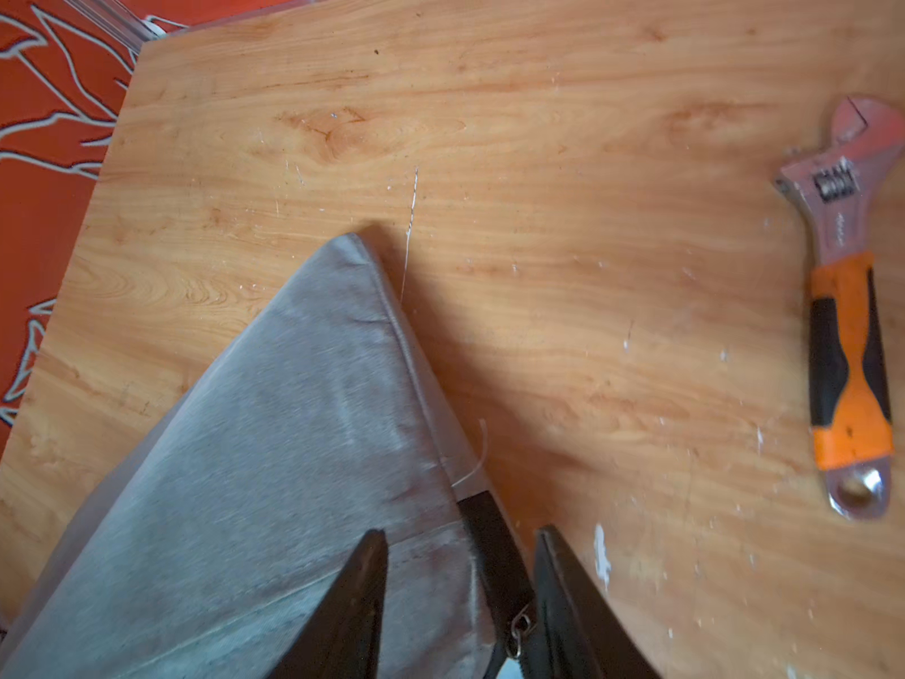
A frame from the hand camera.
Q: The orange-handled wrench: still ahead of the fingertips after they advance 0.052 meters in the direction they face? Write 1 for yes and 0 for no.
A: 1
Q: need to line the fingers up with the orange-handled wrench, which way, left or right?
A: It's right for the orange-handled wrench.
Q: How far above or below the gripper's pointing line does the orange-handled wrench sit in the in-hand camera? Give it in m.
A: 0.015 meters up relative to the gripper axis.
